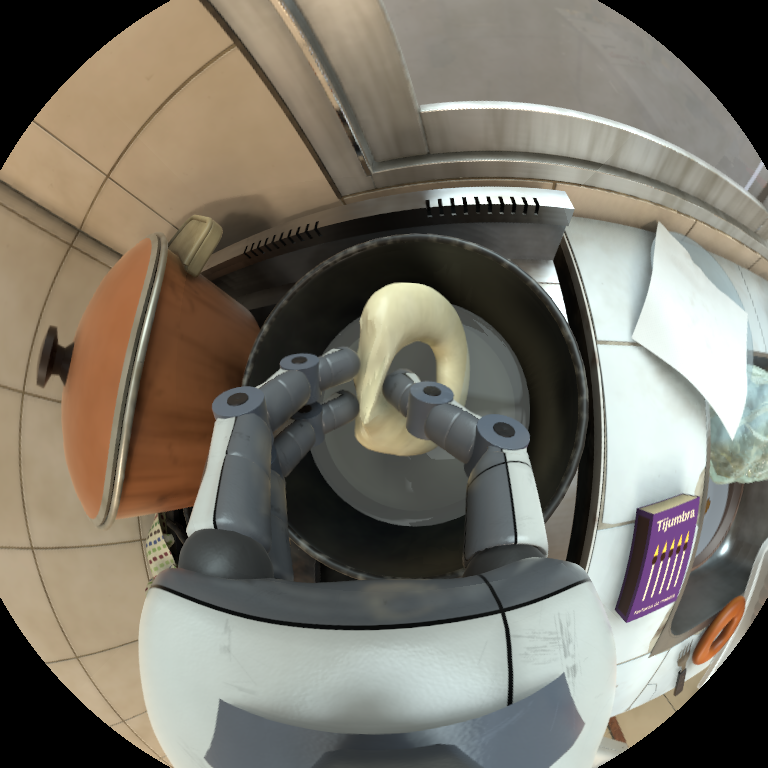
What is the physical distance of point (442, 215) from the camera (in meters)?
0.180

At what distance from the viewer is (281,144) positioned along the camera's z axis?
15.6cm

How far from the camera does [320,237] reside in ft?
0.697

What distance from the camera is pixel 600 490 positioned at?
0.500 ft

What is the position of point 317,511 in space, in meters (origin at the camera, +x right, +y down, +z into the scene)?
(-0.042, 0.080, 0.149)

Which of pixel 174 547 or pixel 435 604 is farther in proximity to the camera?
pixel 174 547

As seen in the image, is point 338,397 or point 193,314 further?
point 193,314

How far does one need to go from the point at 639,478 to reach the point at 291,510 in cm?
27.3

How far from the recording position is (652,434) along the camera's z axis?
0.143 m

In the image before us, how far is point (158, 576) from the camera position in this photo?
0.023 m

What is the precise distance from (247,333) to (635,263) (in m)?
0.403

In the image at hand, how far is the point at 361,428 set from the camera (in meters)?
0.132

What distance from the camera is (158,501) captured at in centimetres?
13.1

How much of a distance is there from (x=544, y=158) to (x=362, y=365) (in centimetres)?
26.5

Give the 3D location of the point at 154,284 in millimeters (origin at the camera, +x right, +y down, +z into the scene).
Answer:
(-135, -58, 106)

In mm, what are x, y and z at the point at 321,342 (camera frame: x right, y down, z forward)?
(-48, -32, 197)

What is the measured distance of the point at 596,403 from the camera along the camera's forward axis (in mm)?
175

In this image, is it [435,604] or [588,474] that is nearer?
[435,604]

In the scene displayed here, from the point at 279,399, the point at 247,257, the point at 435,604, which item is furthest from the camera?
the point at 247,257

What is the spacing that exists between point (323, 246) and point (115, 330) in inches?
7.69

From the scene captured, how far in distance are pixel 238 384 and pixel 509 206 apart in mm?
253

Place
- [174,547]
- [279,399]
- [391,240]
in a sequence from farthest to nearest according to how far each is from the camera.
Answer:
1. [174,547]
2. [391,240]
3. [279,399]

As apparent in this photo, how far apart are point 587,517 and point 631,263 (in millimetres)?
262
